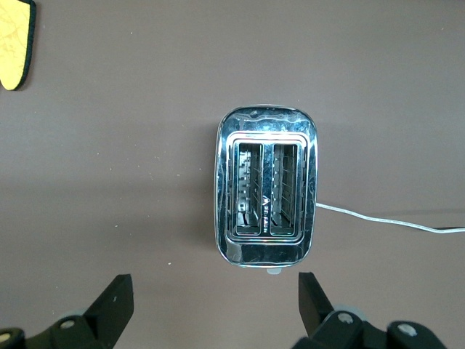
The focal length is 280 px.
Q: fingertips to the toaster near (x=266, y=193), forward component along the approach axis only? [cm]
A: Approximately 26.4 centimetres
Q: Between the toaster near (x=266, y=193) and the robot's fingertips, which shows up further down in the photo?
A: The robot's fingertips
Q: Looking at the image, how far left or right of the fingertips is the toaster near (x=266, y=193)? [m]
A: 0.062 metres to the right
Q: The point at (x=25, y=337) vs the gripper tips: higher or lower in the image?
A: Lower
